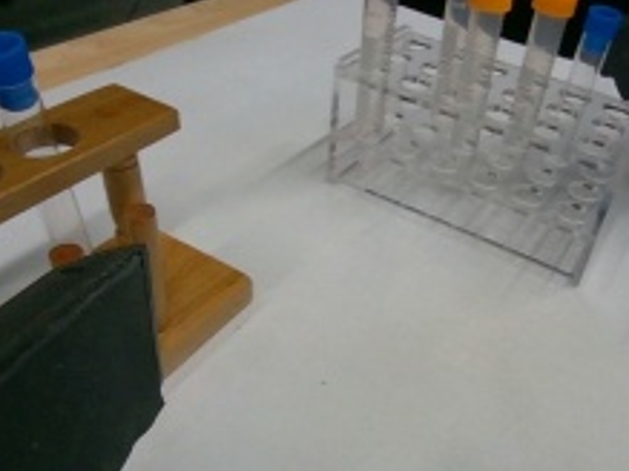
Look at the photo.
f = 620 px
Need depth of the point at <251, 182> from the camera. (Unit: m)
0.365 m.
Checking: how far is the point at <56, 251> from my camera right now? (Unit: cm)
20.0 cm.
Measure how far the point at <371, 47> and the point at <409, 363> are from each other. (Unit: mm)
159 mm.
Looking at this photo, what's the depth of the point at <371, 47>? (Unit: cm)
31.5 cm.
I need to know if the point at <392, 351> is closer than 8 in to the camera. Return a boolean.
False
